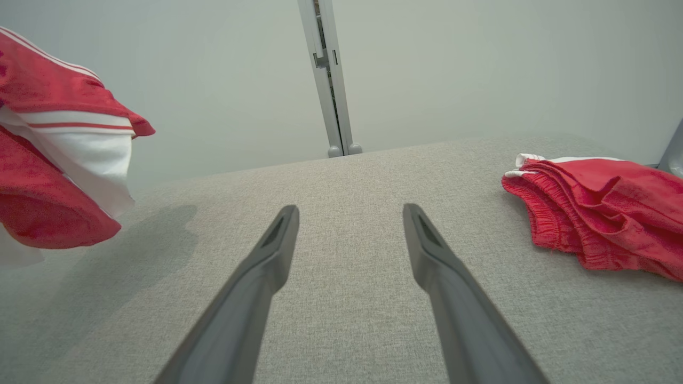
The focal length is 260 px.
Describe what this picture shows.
Two gripper fingers reach over a grey textured surface, with red and white clothing at the left and right and a pale wall with a metal upright behind.

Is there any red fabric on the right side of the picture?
Yes, there is red fabric lying on the right side.

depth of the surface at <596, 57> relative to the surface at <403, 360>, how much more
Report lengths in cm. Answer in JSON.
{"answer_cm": 44.3}

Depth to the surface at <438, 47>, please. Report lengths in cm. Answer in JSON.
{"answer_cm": 65.1}

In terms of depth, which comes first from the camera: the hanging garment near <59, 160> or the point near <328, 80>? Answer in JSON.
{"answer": "hanging garment"}

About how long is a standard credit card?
A standard credit card is about 8.6 centimetres long.

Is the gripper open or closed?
Open, with nothing between its fingers

